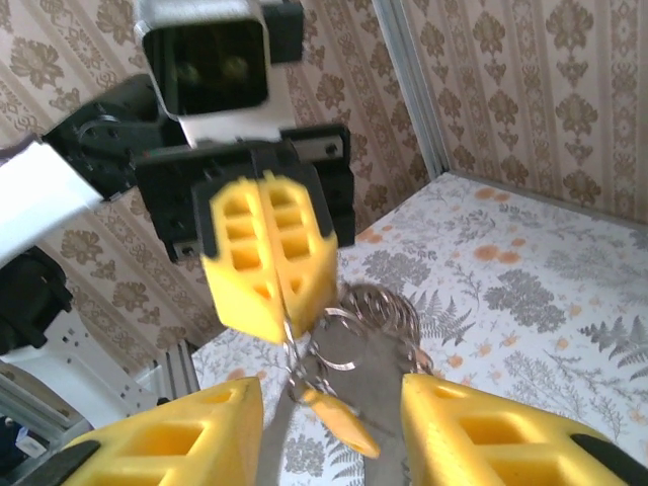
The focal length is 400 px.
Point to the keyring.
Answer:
(390, 309)

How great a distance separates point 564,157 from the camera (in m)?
0.675

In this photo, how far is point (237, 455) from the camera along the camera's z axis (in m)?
0.071

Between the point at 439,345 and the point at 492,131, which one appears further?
the point at 492,131

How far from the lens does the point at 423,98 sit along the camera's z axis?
888 mm

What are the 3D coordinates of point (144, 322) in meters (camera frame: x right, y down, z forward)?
(-0.379, 0.166, 0.817)

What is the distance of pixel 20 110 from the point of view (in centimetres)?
61.0

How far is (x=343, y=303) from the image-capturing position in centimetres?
15.6

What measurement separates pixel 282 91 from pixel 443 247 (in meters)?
0.624

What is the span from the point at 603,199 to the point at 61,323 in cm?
80.1

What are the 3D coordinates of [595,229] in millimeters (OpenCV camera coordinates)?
(430, -21, 626)

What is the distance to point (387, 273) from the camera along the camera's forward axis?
0.756m

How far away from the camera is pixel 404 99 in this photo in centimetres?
89.8

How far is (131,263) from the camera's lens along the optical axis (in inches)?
30.08

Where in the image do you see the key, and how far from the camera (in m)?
(342, 419), 0.139 m

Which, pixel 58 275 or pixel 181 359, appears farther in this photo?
pixel 181 359

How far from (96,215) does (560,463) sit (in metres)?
0.795

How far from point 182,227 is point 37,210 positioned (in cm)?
16.8

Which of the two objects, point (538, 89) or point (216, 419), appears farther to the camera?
point (538, 89)
